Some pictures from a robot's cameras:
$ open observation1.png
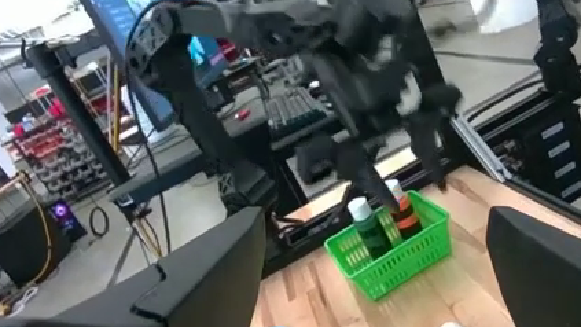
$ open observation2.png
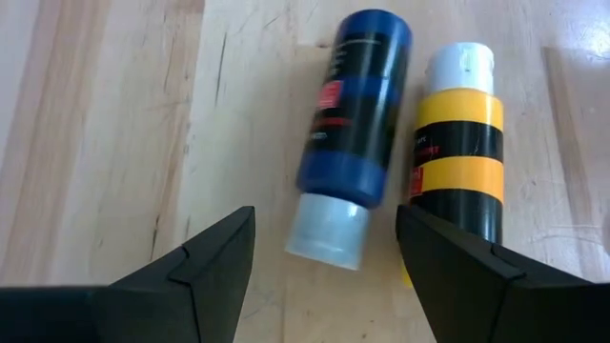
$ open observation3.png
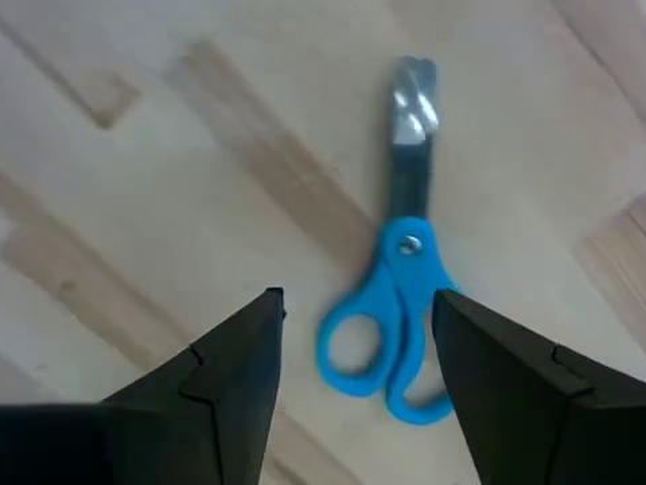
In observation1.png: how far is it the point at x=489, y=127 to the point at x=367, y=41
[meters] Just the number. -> 0.431
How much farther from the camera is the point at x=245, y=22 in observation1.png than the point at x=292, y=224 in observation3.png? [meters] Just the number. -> 0.377
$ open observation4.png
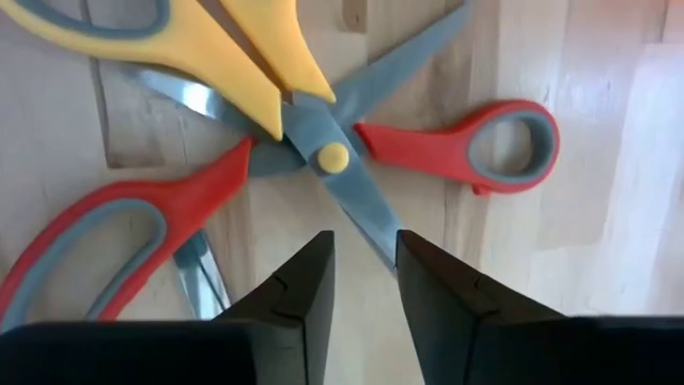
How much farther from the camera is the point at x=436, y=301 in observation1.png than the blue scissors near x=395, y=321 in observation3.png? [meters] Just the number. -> 0.362
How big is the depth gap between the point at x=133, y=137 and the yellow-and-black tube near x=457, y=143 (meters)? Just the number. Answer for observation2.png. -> 0.022
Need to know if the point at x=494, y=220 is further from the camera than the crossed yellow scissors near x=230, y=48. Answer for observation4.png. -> yes
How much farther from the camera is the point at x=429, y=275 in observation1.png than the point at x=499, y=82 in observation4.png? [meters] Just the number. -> 0.410
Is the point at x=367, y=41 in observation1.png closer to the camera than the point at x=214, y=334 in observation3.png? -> no
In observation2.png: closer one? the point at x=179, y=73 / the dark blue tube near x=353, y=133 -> dark blue tube near x=353, y=133
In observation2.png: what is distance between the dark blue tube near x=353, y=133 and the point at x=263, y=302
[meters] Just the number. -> 0.073
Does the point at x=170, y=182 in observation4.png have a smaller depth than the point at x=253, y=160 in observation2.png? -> yes
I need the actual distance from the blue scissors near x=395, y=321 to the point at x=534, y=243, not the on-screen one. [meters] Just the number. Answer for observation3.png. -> 0.054
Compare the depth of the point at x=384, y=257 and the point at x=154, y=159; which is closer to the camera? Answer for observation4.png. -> point at x=154, y=159
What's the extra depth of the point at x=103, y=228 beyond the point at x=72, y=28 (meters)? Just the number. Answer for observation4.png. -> 0.021
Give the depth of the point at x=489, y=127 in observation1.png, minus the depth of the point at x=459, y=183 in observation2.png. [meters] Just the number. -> 0.666
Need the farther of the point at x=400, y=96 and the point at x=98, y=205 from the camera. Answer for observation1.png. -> point at x=98, y=205
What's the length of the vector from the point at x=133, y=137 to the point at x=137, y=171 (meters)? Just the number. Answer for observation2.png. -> 0.015
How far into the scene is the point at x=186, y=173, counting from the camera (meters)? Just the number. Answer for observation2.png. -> 0.131
